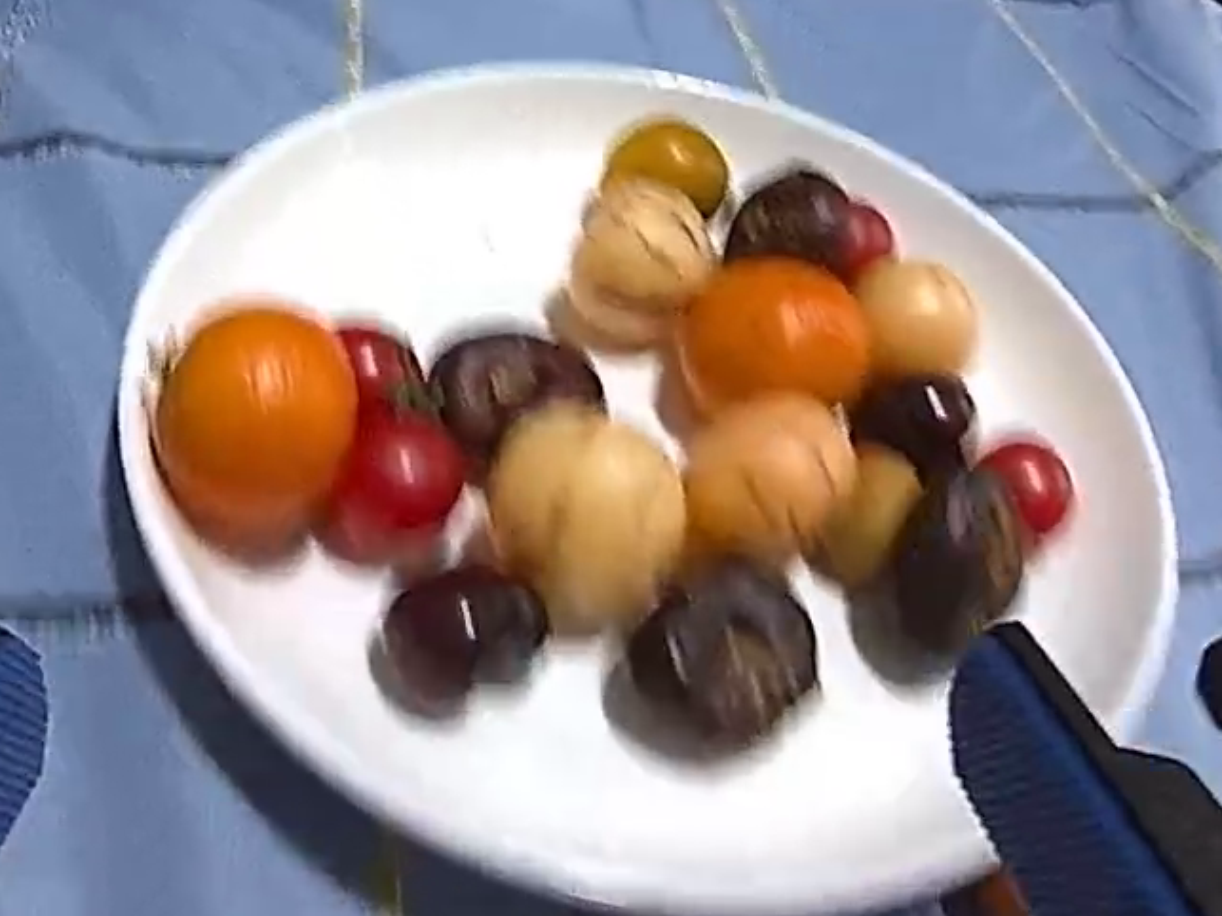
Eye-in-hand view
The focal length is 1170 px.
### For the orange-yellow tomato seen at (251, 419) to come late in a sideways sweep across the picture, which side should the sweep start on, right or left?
right

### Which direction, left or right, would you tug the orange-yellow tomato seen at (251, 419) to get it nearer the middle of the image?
right

